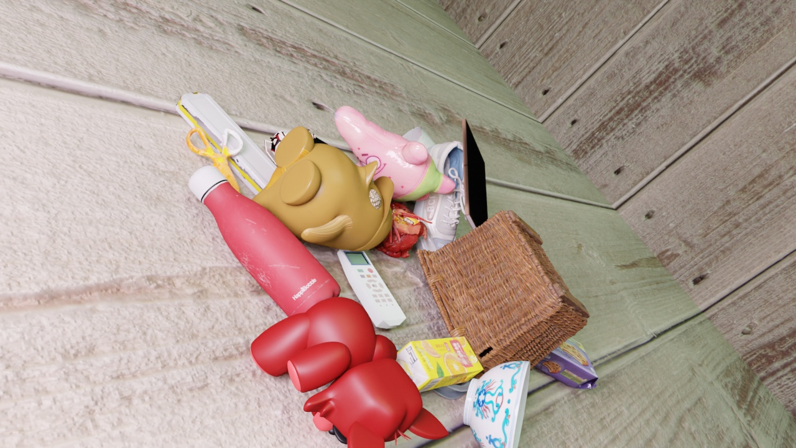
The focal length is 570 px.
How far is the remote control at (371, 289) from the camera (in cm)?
85.2
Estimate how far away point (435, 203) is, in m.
1.014
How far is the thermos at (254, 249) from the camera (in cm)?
72.0
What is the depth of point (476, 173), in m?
1.043
